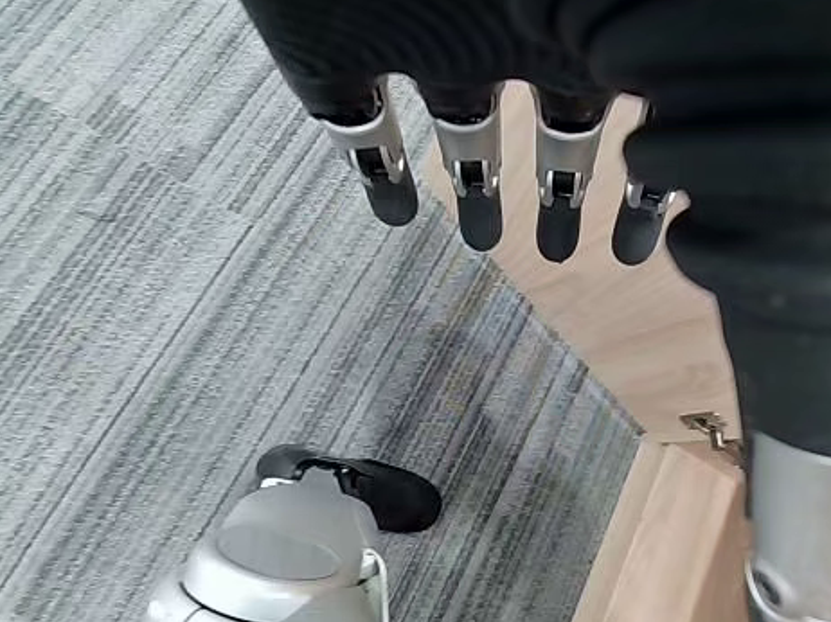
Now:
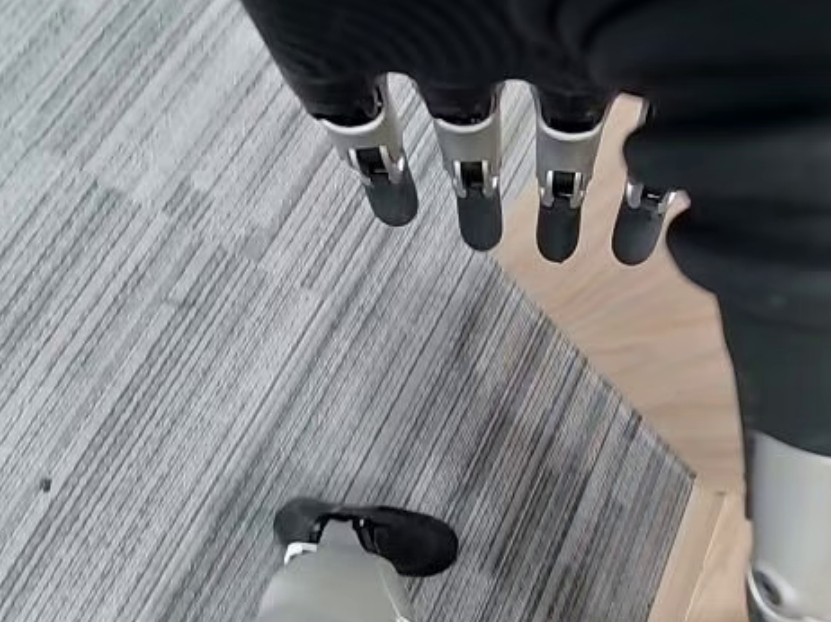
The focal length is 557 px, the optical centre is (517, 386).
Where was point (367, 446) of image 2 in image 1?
[293, 379]
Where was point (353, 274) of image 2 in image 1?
[285, 201]
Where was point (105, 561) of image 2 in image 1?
[2, 478]
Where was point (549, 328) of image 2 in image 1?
[493, 272]
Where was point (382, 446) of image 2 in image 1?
[309, 380]
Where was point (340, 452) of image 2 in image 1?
[264, 382]
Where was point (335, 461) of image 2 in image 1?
[257, 391]
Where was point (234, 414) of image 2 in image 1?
[150, 335]
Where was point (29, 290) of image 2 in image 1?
out of view
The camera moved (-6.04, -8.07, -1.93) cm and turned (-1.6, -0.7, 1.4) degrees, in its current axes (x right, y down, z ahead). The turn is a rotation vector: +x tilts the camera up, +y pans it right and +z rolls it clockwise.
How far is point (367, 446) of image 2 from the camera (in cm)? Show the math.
In image 1: (293, 379)
Lens distortion: small
Without the rotation = (293, 379) rotated by (1.6, 0.7, -1.4) degrees = (300, 369)
Shift in y = 369 - 446 = -77 px
Pixels from centre = 369 - 386 = -17 px
Depth = (focal length * move down - pixels from centre * move ahead) / shift = (557 * (-8.07) - (-17) * (-1.93)) / (-77) = (-4494.99 - 32.81) / (-77) = -4527.8 / (-77) = 58.8 cm
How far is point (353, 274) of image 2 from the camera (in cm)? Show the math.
In image 1: (285, 201)
Lens distortion: small
Without the rotation = (285, 201) rotated by (1.6, 0.7, -1.4) degrees = (286, 190)
Shift in y = 190 - 274 = -84 px
Pixels from centre = 190 - 386 = -196 px
Depth = (focal length * move down - pixels from centre * move ahead) / shift = (557 * (-8.07) - (-196) * (-1.93)) / (-84) = (-4494.99 - 378.28) / (-84) = -4873.27 / (-84) = 58.0 cm
